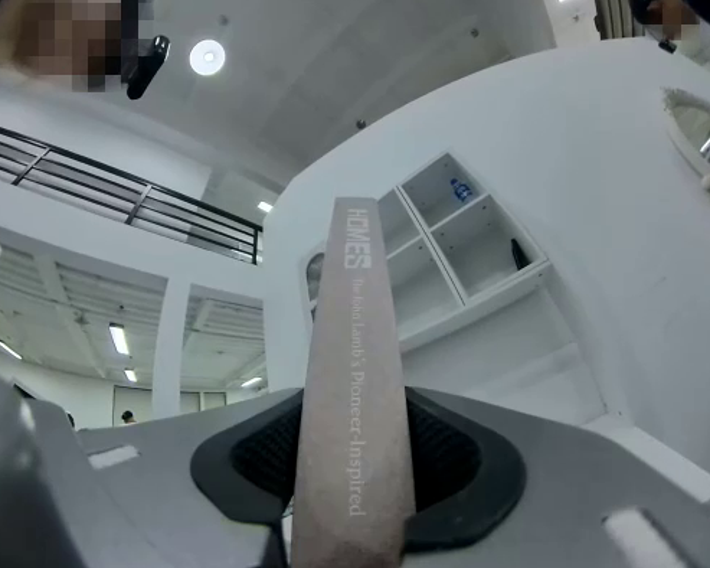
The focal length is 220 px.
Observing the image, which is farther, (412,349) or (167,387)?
(167,387)

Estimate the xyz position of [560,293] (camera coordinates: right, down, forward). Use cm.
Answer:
(73.3, 4.1, 60.4)

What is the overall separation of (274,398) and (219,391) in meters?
8.047

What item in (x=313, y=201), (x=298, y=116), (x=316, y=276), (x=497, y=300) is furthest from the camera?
(x=298, y=116)

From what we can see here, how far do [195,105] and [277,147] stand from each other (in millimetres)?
1867

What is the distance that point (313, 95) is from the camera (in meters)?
3.389

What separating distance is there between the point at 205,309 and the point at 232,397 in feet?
18.307

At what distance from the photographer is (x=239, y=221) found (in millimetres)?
2889

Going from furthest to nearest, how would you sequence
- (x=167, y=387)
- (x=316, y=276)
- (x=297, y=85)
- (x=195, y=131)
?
(x=297, y=85)
(x=195, y=131)
(x=167, y=387)
(x=316, y=276)

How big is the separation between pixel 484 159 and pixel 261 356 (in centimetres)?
488.8

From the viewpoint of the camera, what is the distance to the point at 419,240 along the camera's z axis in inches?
32.63

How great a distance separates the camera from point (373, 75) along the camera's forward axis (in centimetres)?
324.8

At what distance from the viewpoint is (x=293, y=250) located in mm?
2154

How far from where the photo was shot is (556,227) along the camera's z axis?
0.685 metres

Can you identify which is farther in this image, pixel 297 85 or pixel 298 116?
pixel 298 116

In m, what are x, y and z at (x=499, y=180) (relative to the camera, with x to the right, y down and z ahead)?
(0.715, -0.507, 0.898)

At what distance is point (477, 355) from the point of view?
79.3 cm

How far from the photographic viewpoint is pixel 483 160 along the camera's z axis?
0.976 m

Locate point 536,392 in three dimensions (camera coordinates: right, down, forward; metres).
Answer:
(0.657, 0.403, 0.612)

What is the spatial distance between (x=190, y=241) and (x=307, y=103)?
342.9 centimetres

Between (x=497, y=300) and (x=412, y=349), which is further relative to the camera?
(x=412, y=349)

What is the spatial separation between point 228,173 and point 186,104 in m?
1.620

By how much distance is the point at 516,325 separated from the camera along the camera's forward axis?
0.725 m
